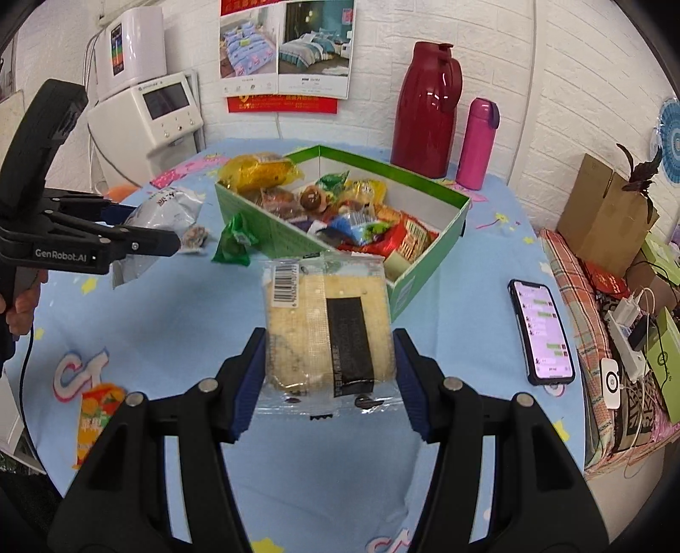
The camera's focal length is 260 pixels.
[request] Estimate the distance from the camera to the spot at [150, 235].
[reply] Its depth is about 147 mm.
[request] From the camera's point of view, which is nearer: the spot at [218, 212] or the spot at [312, 105]?
[reply] The spot at [218, 212] is the nearer one.
[request] How far is the spot at [404, 426] from where the picture was taken?
[reply] 170 mm or so.
[request] Work out how far the spot at [139, 325] is from the camera's viewpoint.
[reply] 233 mm.
